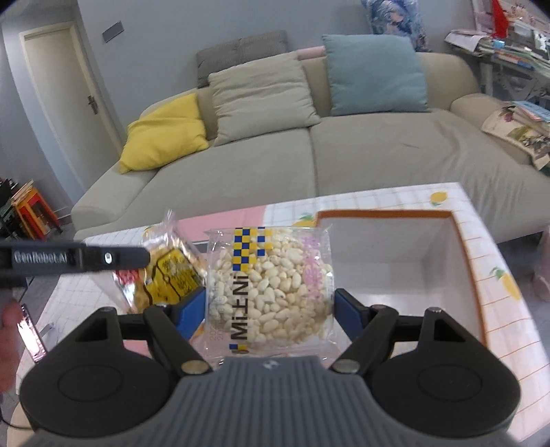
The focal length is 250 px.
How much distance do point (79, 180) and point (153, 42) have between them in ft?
5.517

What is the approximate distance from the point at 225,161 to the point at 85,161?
7.508ft

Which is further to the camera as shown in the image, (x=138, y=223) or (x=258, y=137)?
(x=258, y=137)

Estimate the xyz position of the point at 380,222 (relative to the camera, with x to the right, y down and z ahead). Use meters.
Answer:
(0.163, -0.013, 0.368)

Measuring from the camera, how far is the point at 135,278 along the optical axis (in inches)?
7.34

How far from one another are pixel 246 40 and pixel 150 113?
62.8 centimetres

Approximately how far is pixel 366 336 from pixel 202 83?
142.2 cm

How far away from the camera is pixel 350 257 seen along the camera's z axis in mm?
434

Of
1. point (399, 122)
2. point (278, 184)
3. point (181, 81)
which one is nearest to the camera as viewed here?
point (278, 184)

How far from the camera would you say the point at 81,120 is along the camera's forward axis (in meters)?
2.067

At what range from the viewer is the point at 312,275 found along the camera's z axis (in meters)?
0.139

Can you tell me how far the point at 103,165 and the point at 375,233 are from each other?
3043mm

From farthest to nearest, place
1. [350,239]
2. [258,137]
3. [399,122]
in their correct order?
[258,137] > [399,122] > [350,239]

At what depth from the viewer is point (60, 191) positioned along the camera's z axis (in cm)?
186.6

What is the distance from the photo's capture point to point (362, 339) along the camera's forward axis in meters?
0.070

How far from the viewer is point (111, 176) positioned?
1014 mm

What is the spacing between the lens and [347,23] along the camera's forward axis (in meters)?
0.976

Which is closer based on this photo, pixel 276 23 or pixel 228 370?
pixel 228 370

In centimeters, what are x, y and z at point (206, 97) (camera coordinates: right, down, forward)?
(-33.2, -67.3, 113.8)

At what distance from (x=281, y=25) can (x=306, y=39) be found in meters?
0.157

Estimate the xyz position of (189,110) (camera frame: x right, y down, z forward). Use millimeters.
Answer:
(-405, -590, 1120)

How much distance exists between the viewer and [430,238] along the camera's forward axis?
35.7 cm

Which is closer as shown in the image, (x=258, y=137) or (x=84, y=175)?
(x=258, y=137)
